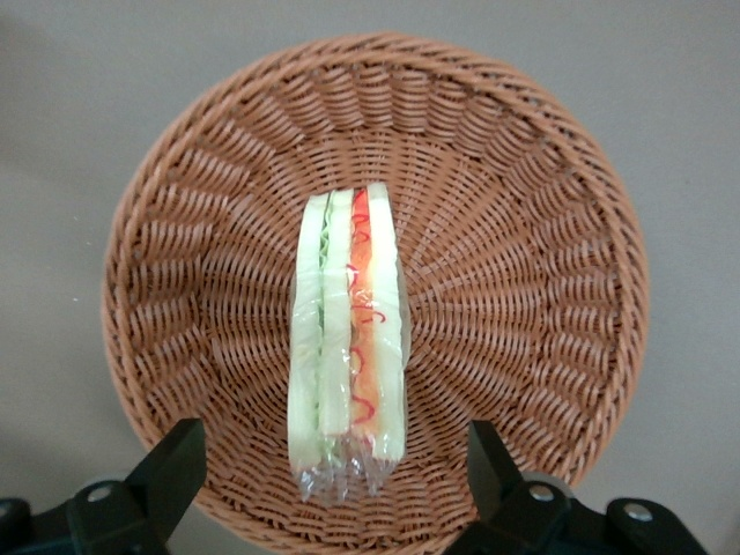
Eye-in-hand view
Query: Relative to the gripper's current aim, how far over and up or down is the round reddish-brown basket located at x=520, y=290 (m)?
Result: 0.105m right; 0.028m up.
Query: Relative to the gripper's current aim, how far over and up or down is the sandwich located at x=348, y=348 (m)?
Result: 0.002m right; 0.021m up.
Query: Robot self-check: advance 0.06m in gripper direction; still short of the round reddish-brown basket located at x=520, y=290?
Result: Yes.
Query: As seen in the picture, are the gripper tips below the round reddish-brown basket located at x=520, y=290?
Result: Yes.
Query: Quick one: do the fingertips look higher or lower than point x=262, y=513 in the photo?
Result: Higher.
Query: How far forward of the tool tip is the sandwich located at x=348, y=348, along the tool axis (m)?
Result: 0.027m.
